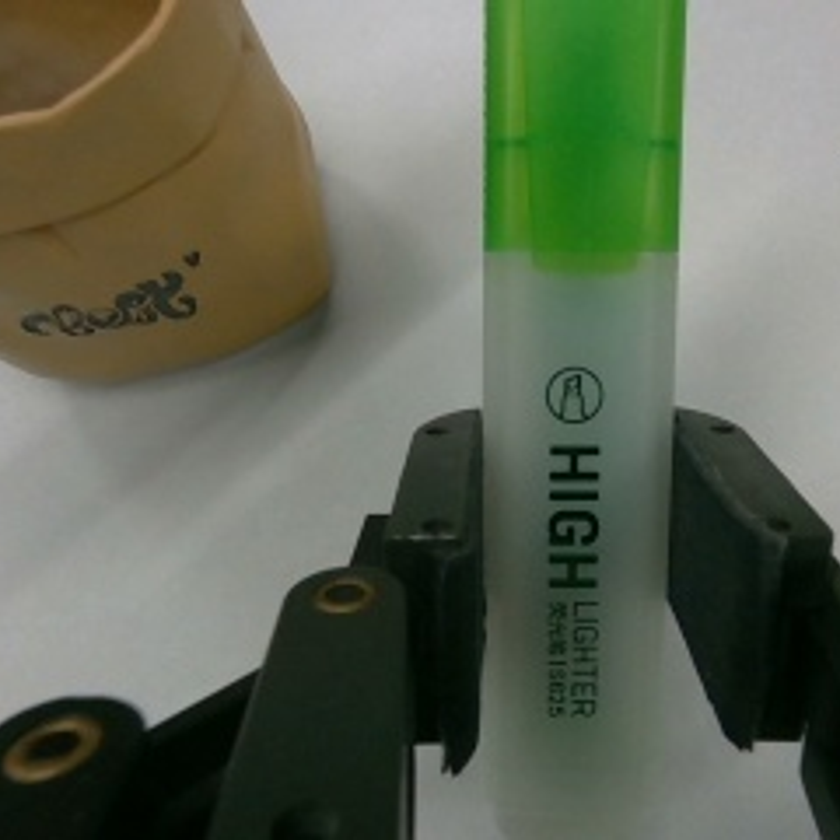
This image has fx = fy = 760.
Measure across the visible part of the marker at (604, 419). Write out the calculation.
True size ≈ 2.2 cm
Edge pixels: (485, 418), (670, 421)
Size in pixels = √((670 - 485)² + (421 - 418)²) = 185 px
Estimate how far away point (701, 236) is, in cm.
17.6
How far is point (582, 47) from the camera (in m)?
0.076
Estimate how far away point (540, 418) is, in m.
0.085
